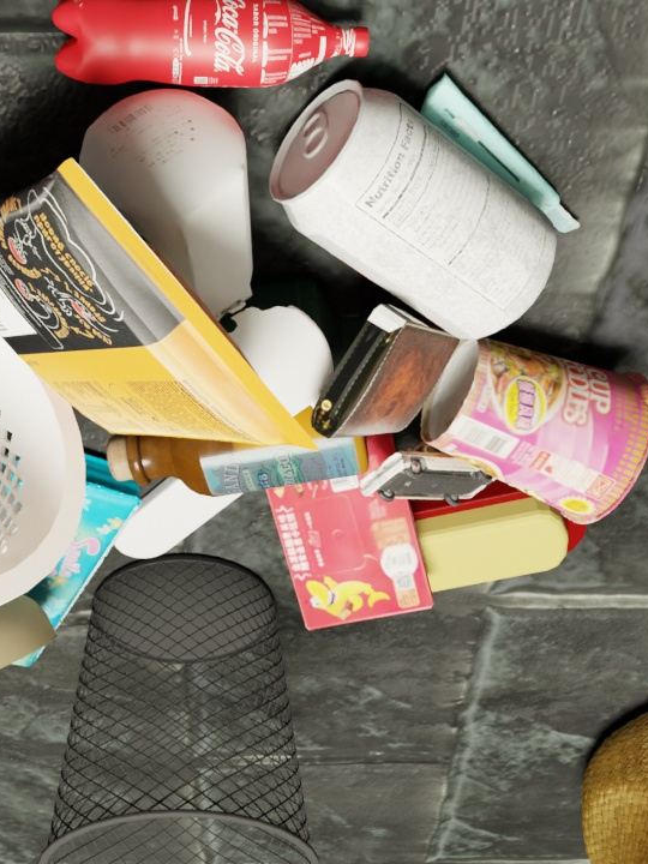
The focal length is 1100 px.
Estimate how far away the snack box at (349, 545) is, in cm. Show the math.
Endpoints: (330, 480), (364, 621)
Real size ≈ 9.6 cm
Size in pixels = √((364 - 330)² + (621 - 480)²) = 145 px
Depth = focal length · real size / size in pixels = 1100 · 9.6 / 145 = 72.8 cm
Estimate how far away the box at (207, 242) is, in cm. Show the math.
Endpoints: (105, 110), (329, 376)
Real size ≈ 17.1 cm
Size in pixels = √((329 - 105)² + (376 - 110)²) = 348 px
Depth = focal length · real size / size in pixels = 1100 · 17.1 / 348 = 54.1 cm
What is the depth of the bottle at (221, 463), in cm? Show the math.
Endpoints: (108, 466), (366, 468)
Real size ≈ 15.8 cm
Size in pixels = √((366 - 108)² + (468 - 466)²) = 258 px
Depth = focal length · real size / size in pixels = 1100 · 15.8 / 258 = 67.4 cm
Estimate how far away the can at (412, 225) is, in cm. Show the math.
Endpoints: (295, 120), (529, 308)
Real size ≈ 15.0 cm
Size in pixels = √((529 - 295)² + (308 - 120)²) = 300 px
Depth = focal length · real size / size in pixels = 1100 · 15.0 / 300 = 55.0 cm
